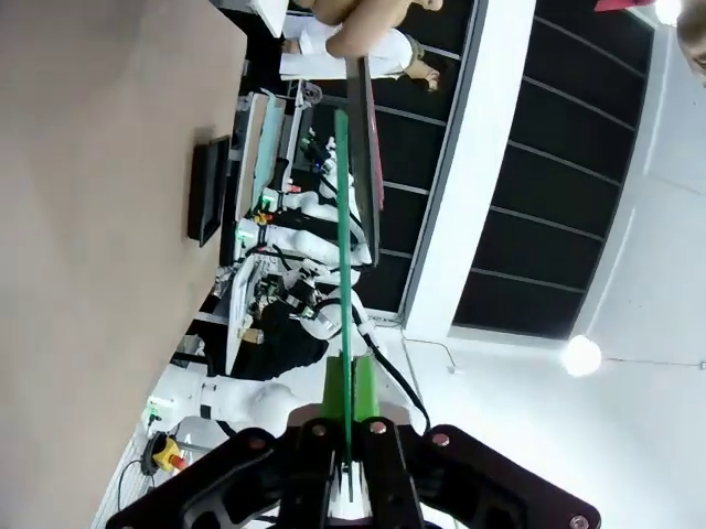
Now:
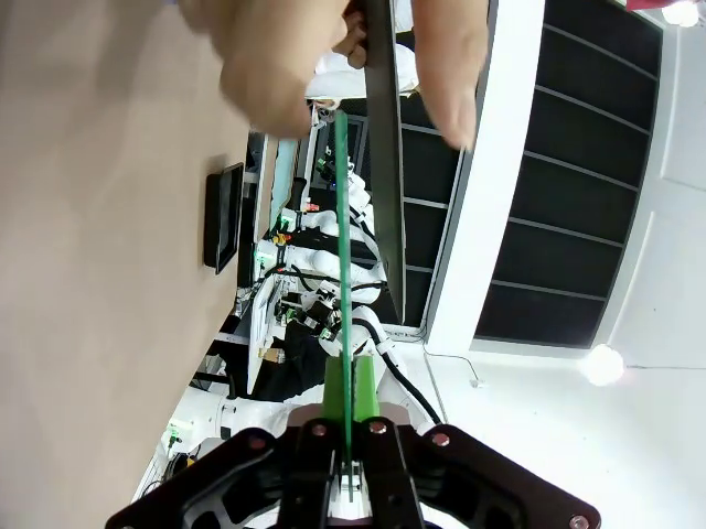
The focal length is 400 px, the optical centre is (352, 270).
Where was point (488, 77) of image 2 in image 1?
[475, 66]
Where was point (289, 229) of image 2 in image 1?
[271, 209]
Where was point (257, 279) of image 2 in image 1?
[237, 258]
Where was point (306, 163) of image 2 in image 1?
[288, 144]
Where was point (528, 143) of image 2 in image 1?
[513, 133]
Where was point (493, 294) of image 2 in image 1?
[472, 282]
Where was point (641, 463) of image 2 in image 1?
[616, 455]
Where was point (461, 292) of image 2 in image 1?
[440, 279]
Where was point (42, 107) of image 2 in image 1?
[37, 56]
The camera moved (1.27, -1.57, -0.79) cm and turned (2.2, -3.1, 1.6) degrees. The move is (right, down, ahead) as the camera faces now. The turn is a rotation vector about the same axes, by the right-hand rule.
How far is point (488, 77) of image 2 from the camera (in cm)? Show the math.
In image 1: (475, 66)
Lens distortion: too large to triangulate
Depth by eye ≈ 402.7 cm
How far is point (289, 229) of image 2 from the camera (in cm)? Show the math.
In image 1: (271, 209)
Lens distortion: small
Without the rotation = (271, 209) rotated by (-2.2, 3.1, -1.6) degrees = (292, 227)
Shift in x = 292 - 289 = 3 px, too small to triangulate
Depth by eye ≈ 260.4 cm
